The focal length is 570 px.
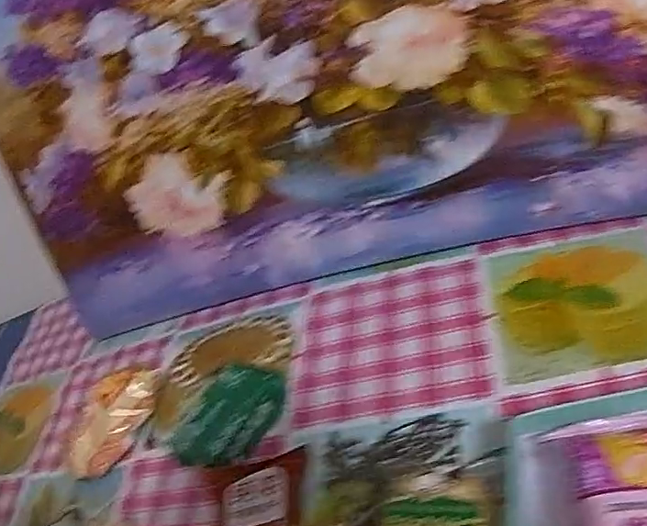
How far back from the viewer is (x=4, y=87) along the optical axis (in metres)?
0.419

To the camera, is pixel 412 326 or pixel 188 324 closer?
pixel 412 326

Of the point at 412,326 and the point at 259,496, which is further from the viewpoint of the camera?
the point at 412,326

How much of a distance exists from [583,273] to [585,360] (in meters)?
0.073

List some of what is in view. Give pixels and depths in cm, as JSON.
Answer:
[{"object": "dark red sachet", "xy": [256, 521], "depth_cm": 25.1}, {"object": "orange-wrapped cake", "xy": [112, 422], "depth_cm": 36.1}, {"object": "flower painting", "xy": [344, 39], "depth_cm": 35.7}, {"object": "round green-labelled snack", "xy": [431, 521], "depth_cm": 22.0}, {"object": "green packet", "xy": [229, 413], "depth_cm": 31.8}, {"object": "purple packet", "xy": [630, 492], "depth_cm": 17.7}]

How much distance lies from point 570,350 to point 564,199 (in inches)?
4.80

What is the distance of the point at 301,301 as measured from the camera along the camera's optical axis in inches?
16.42

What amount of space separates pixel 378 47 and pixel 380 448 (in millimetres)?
252

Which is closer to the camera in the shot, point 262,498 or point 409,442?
point 262,498

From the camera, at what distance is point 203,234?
437 millimetres

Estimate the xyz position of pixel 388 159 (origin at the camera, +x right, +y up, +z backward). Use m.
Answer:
(0.043, 0.072, -0.382)

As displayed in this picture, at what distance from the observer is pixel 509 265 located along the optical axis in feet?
1.185

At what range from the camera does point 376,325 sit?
14.38 inches

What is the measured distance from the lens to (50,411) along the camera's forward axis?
0.456 meters

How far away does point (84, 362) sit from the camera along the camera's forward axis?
0.491 metres

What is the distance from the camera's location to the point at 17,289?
641 millimetres

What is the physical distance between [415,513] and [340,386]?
11.7cm

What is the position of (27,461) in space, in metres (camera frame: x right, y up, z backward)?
(-0.258, -0.154, -0.414)
